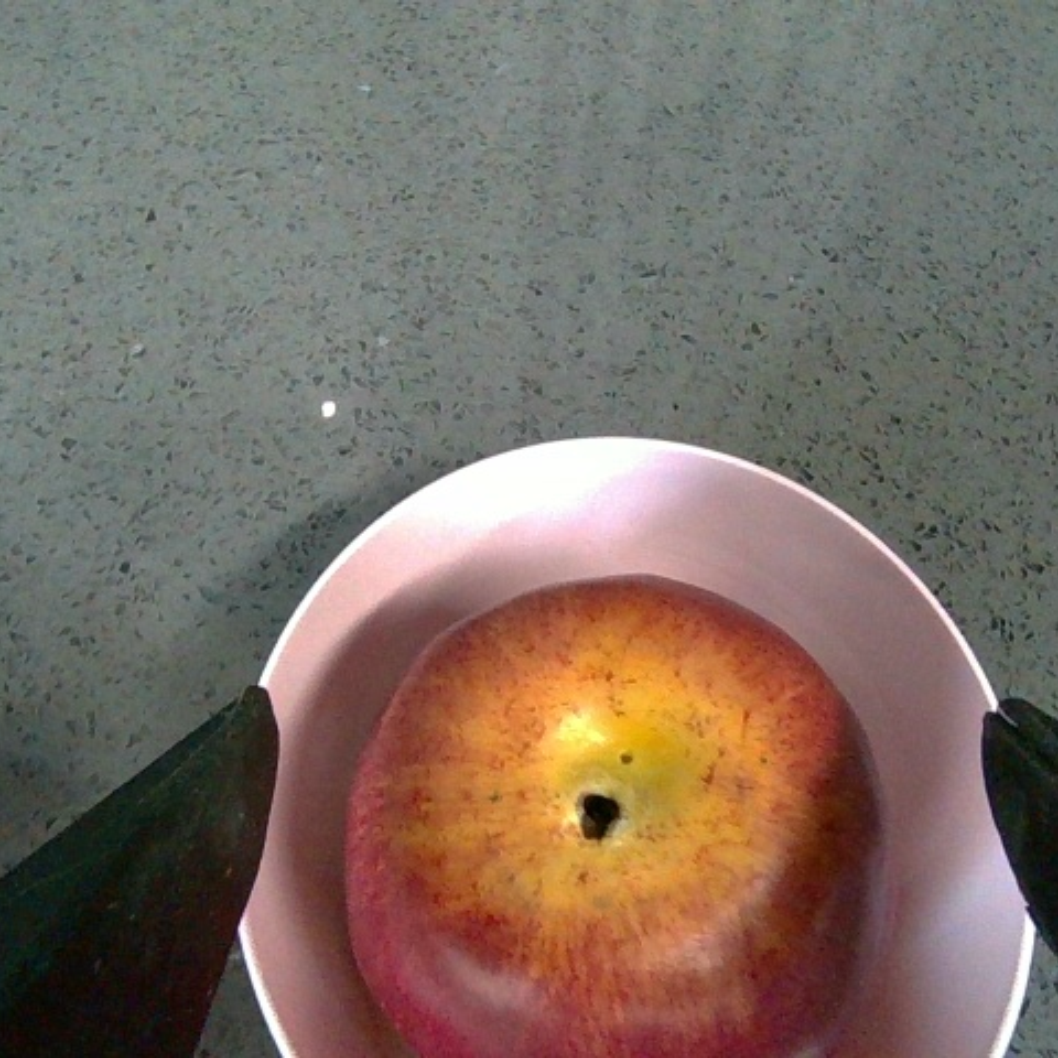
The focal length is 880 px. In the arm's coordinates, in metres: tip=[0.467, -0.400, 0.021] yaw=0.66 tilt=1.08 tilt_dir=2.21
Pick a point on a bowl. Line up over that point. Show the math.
Bowl: pixel (554, 512)
Spot straight below the gripper: (613, 735)
Gap right in the picture ~ -0.004 m
Gap up in the picture ~ 0.054 m
Picture right, in the arm's axes = (cos(yaw), sin(yaw)) = (cos(0.66), sin(0.66)) = (0.790, 0.613)
Picture up, in the arm's axes = (-sin(yaw), cos(yaw)) = (-0.613, 0.790)
Move = gap right * picture right + gap up * picture up = -0.004 * (0.790, 0.613) + 0.054 * (-0.613, 0.790) = (-0.036, 0.040) m
Goal = tip + move = (0.467, -0.400) + (-0.036, 0.040) = (0.431, -0.360) m
Length of the move = sqrt((-0.036)**2 + 0.040**2) = 0.054 m
Lined up before moving (within 0.02 m)? 0.054 >= 0.02, so no
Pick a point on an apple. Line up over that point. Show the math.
Apple: pixel (613, 814)
Spot straight below the gripper: (613, 735)
Gap right in the picture ~ 0.001 m
Gap up in the picture ~ -0.008 m
Picture right, in the arm's axes = (cos(yaw), sin(yaw)) = (cos(0.66), sin(0.66)) = (0.790, 0.613)
Picture up, in the arm's axes = (-sin(yaw), cos(yaw)) = (-0.613, 0.790)
Move = gap right * picture right + gap up * picture up = 0.001 * (0.790, 0.613) + (-0.008) * (-0.613, 0.790) = (0.006, -0.006) m
Goal = tip + move = (0.467, -0.400) + (0.006, -0.006) = (0.473, -0.406) m
Length of the move = sqrt(0.006**2 + (-0.006)**2) = 0.008 m
Lined up before moving (within 0.02 m)? 0.008 < 0.02, so yes
